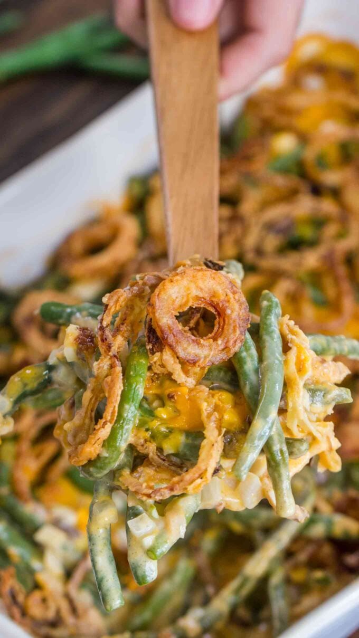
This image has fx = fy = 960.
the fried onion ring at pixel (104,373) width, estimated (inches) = 1
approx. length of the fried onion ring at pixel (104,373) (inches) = 3
